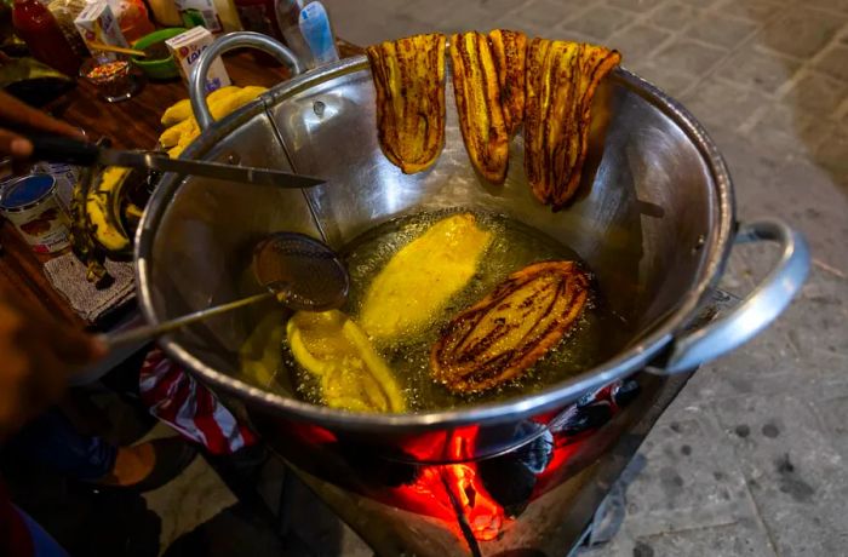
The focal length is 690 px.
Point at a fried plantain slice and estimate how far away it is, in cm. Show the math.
Pixel: (560, 114)
Edges: (548, 204), (571, 42)
Size in pixels = √((571 - 548)² + (204 - 42)²) = 164 px
Real size ≈ 16.2 cm
Depth = focal length · real size / size in pixels = 690 · 16.2 / 164 = 68.2 cm
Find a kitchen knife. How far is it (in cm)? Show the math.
Pixel: (160, 162)
Edges: (34, 145), (322, 182)
Size in pixels = √((322 - 34)² + (182 - 145)²) = 290 px
Real size ≈ 22.0 cm
Depth = focal length · real size / size in pixels = 690 · 22.0 / 290 = 52.3 cm
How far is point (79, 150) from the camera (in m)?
0.501
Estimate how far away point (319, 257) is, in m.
0.745
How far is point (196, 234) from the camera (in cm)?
63.4
